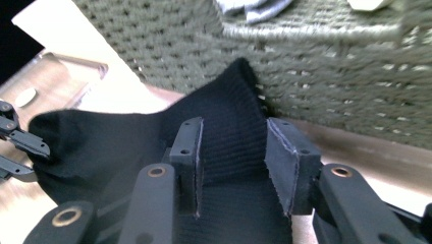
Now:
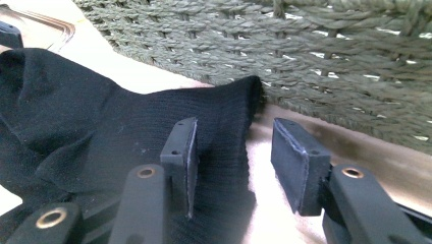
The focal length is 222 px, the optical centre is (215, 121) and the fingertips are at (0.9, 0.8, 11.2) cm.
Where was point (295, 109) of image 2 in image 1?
[287, 115]
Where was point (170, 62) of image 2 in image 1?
[187, 87]
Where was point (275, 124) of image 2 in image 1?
[269, 124]
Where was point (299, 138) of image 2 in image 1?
[290, 138]
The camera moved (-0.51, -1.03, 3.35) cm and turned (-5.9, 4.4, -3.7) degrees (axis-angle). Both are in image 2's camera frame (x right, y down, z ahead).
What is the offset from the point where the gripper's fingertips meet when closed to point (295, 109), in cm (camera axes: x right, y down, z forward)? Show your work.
Same point in image 1: (287, 115)
Lens distortion: small
With the camera's turn undone = (287, 115) rotated by (5.9, -4.4, 3.7) degrees = (270, 96)
Disparity in x = 270 − 295 = -25 px
Pixels from centre = 270 − 215 = 55 px
Depth = (focal length × move right − pixels from centre × move ahead) / disparity = (222 × (-0.51) − 55 × 3.35) / (-25) = (-113.22 − 184.25) / (-25) = -297.47 / (-25) = 11.9 cm
Right of the camera = (x − centre x) × depth / focal length = (295 − 215) × 11.9 / 222 = 4.3 cm
Down from the camera = (y − centre y) × depth / focal length = (109 − 121) × 11.9 / 222 = -0.6 cm
Offset = (right, down, depth) − fingertips = (4.3, -0.6, 11.9) − (0.9, 0.8, 11.2) = (3.4, -1.4, 0.7) cm
Would the fingertips close on that exact spot? maybe
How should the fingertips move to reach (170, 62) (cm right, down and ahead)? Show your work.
Same point in image 1: (187, 87)
Lens distortion: small
With the camera's turn undone = (187, 87) rotated by (5.9, -4.4, 3.7) degrees = (172, 60)
Disparity in x = 172 − 170 = 2 px, too small to triangulate
Estimated depth ≈ 16.6 cm
Right of the camera = (x − centre x) × depth / focal length = (170 − 215) × 16.6 / 222 = -3.4 cm
Down from the camera = (y − centre y) × depth / focal length = (62 − 121) × 16.6 / 222 = -4.4 cm
Offset = (right, down, depth) − fingertips = (-3.4, -4.4, 16.6) − (0.9, 0.8, 11.2) = (-4.3, -5.2, 5.4) cm
Would the fingertips close on that exact spot? no
